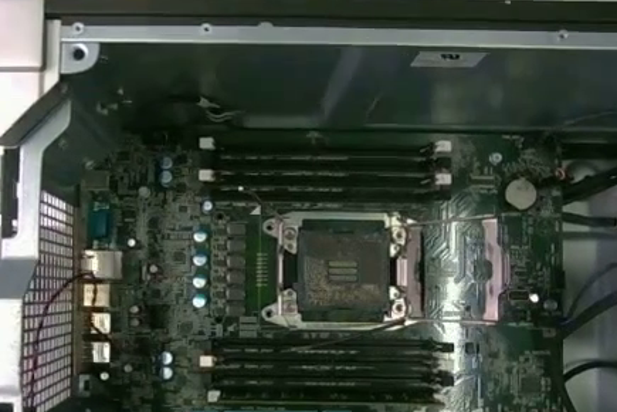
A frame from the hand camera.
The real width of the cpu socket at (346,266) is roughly 9 cm.
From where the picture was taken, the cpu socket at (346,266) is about 36 cm away.
